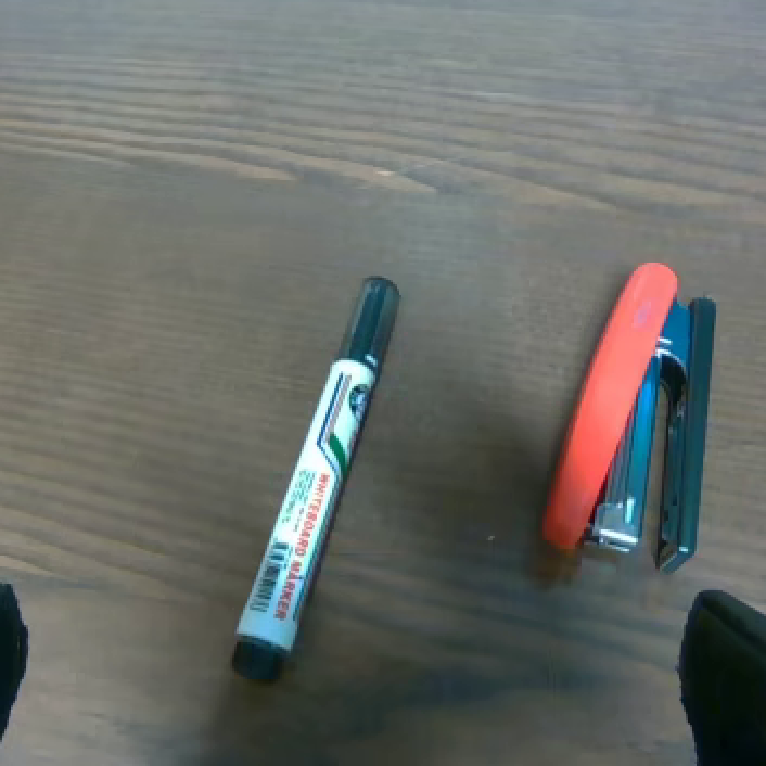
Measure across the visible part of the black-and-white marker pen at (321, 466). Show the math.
Physical span ≈ 13.9 cm
Edges: (251, 678), (384, 278)
Span in the image = √((384 - 251)² + (678 - 278)²) = 422 px
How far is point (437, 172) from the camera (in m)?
0.300
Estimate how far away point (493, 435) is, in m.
0.232
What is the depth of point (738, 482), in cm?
21.9
